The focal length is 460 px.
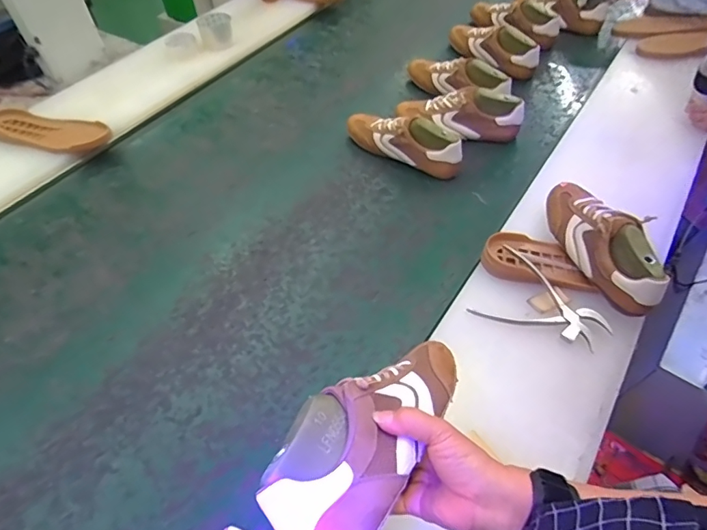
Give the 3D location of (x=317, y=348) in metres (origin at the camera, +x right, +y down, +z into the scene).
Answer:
(-0.056, 0.131, 0.723)

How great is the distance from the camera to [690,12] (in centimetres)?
122.3

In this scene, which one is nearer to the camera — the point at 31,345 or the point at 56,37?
the point at 31,345

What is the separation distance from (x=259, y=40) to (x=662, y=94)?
106.7 cm

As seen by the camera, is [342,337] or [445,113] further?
[445,113]

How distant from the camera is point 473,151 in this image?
1.027 m

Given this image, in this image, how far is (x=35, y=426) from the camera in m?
0.655

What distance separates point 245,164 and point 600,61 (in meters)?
1.075

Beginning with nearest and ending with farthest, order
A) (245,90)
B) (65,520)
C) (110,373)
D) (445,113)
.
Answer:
(65,520) → (110,373) → (445,113) → (245,90)

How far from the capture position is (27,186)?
3.091ft

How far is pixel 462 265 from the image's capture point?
833 mm

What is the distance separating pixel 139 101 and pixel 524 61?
0.997 metres

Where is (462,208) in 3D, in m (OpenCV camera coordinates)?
(0.219, -0.113, 0.932)

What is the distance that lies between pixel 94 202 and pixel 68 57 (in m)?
0.490

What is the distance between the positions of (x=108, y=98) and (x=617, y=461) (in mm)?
1373

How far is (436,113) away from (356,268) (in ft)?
1.495

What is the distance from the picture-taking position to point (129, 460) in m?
0.624

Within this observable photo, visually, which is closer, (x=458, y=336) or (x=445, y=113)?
(x=458, y=336)

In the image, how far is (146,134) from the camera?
44.46 inches

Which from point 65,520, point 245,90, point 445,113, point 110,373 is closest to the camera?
point 65,520

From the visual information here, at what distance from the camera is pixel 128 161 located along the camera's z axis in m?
1.052

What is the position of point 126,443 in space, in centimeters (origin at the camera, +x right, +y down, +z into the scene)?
(-31.6, 24.9, 63.9)

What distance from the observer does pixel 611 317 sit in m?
0.669
